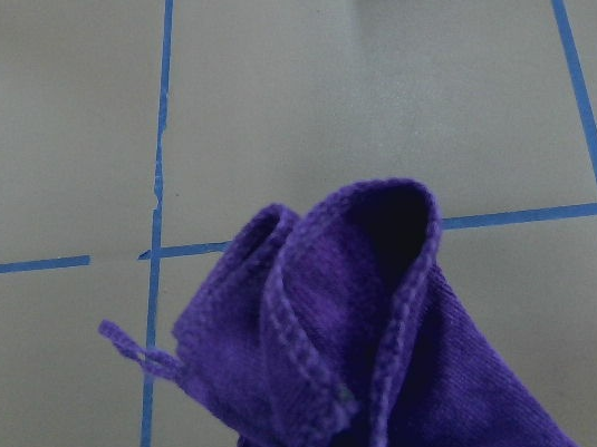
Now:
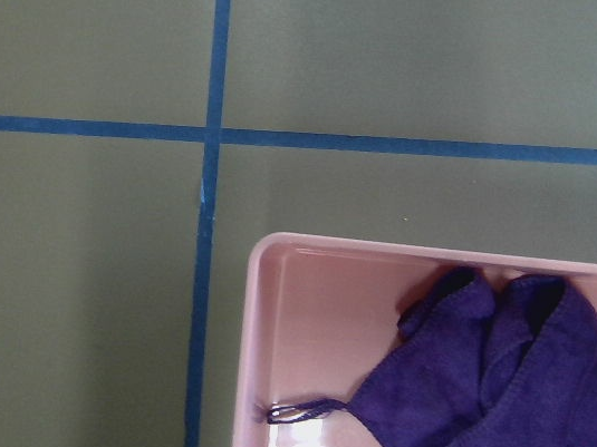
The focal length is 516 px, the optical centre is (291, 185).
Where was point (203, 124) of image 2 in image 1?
out of view
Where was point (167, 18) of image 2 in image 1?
[543, 126]
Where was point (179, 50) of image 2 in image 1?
[560, 148]
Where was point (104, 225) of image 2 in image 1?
[537, 292]
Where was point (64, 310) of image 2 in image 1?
[522, 368]
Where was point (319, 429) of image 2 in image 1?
out of view
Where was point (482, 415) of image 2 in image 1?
out of view
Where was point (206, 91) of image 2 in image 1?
[593, 174]
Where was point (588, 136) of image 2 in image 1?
out of view
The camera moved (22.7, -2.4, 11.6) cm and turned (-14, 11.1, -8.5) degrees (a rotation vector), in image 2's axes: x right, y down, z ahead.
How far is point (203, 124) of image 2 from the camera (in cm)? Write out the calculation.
Match in image 1: out of view, so can't triangulate
Depth ≈ 33.9 cm
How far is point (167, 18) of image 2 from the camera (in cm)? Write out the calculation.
Match in image 1: (543, 126)
Lens distortion: small
With the camera's turn undone = (543, 126) rotated by (14, -11.1, 8.5) degrees = (452, 32)
Parallax in x = 452 - 167 = 285 px
Pixels from centre = 452 - 291 = 161 px
Depth = (focal length * move right - pixels from centre * move ahead) / parallax = (516 * 22.7 - 161 * 11.6) / 285 = (11713.2 - 1867.6) / 285 = 9845.6 / 285 = 34.5 cm
